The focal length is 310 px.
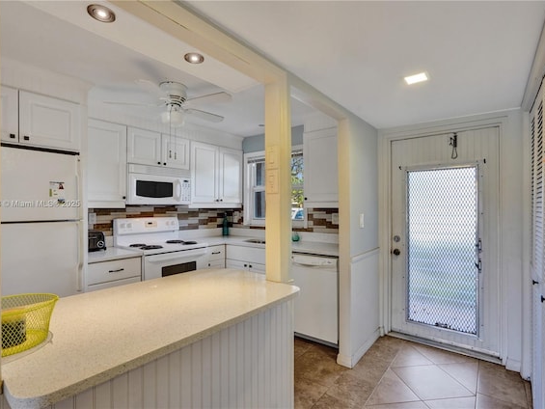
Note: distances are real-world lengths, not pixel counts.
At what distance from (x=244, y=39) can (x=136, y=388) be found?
1587mm

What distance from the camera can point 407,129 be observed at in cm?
320

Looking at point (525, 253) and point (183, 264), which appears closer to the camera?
point (525, 253)

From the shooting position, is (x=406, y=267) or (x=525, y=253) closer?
(x=525, y=253)

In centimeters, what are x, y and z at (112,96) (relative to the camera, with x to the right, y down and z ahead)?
(-137, -92, 265)

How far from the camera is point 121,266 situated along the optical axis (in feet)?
8.98

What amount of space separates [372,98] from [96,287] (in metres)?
2.69

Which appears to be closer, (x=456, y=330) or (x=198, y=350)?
(x=198, y=350)

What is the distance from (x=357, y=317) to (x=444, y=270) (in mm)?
981

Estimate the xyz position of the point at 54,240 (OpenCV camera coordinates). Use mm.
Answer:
(-1552, 257, 2194)

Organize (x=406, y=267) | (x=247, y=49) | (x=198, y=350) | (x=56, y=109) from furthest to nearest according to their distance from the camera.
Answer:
(x=406, y=267) → (x=56, y=109) → (x=247, y=49) → (x=198, y=350)

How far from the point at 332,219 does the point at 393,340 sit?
4.54ft

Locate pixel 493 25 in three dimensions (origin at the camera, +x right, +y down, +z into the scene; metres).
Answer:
(1.02, -0.82, 1.47)

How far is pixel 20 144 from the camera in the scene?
2079mm

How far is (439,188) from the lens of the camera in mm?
3080

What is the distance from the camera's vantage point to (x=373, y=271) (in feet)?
10.7

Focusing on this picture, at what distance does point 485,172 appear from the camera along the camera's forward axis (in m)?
2.86

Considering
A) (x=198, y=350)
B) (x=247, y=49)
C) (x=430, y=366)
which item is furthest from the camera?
(x=430, y=366)

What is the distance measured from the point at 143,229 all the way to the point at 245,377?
2458 mm

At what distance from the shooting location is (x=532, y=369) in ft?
7.41

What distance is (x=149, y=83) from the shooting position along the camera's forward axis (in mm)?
1966

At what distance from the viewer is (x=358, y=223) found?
2916mm

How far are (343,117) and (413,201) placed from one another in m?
1.21
